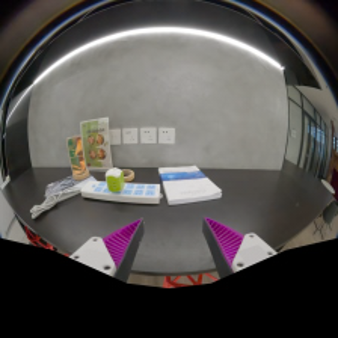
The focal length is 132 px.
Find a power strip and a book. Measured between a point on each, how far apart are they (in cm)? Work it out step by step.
Power strip: pixel (121, 192), depth ≈ 45.6 cm
Book: pixel (190, 184), depth ≈ 55.1 cm
Difference across the image ≈ 26.7 cm
Depth difference = 55.1 − 45.6 = 9.5 cm
Straight-line distance = √(difference across the image² + depth difference²) = √(26.7² + 9.5²) = 28.3 cm
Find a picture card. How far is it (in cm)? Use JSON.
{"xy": [92, 148], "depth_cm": 67.4}
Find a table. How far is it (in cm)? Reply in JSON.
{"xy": [227, 211], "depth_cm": 40.8}
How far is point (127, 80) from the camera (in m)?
0.59
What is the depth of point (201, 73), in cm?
58.2
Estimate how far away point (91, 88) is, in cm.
58.2
